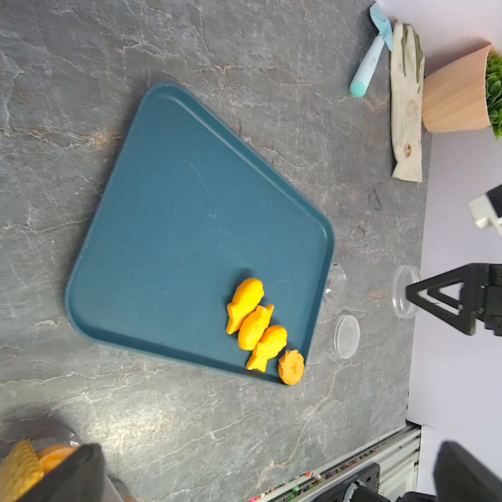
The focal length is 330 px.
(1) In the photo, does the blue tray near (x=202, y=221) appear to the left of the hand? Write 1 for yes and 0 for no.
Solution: 1
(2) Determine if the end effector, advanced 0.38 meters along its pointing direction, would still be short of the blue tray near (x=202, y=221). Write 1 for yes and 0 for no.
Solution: 0
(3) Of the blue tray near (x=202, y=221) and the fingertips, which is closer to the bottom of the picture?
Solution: the fingertips
